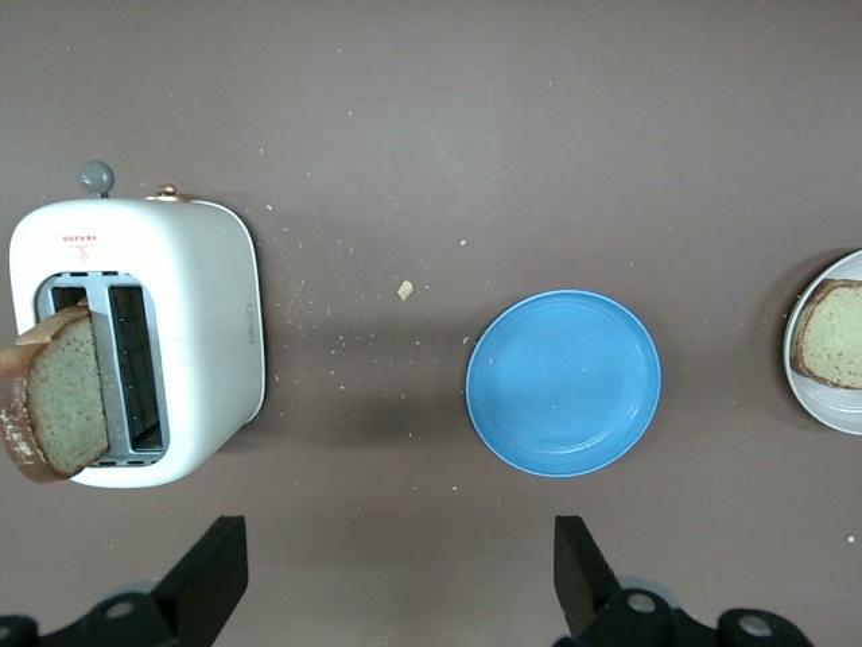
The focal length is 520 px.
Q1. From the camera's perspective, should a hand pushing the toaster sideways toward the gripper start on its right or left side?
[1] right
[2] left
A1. 2

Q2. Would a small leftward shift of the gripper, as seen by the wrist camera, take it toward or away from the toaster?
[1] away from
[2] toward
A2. 2

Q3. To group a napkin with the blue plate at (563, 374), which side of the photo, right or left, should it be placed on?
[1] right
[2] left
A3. 1

